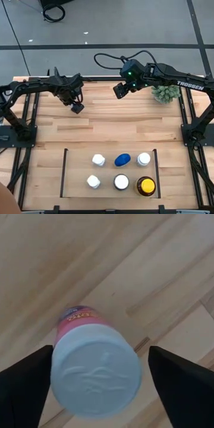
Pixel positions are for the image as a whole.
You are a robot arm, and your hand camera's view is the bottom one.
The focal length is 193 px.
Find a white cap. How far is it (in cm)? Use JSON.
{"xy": [95, 372], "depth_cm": 7.5}
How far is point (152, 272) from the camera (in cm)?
14.9
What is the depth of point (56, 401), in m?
0.168
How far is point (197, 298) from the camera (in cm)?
15.8
